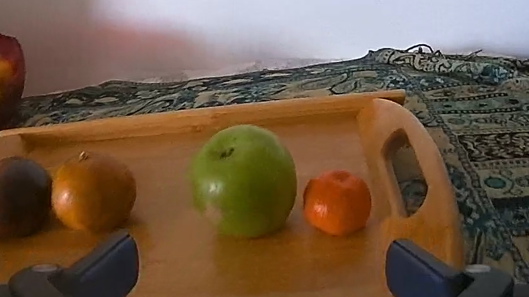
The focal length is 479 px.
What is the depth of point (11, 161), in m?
0.29
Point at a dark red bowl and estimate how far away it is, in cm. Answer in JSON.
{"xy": [4, 51], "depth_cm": 56.0}
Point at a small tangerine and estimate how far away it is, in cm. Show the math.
Location: (337, 202)
Edge pixels: (303, 203), (371, 203)
Apparent size = 371 - 303 = 68 px
Real size ≈ 3.6 cm
Distance = focal length · real size / apparent size = 479 · 3.6 / 68 = 25.4 cm
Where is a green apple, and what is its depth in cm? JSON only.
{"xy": [244, 181], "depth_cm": 23.9}
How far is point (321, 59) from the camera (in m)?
0.67
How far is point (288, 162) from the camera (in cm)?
24.8
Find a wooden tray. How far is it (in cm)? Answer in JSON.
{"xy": [244, 295], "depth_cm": 22.4}
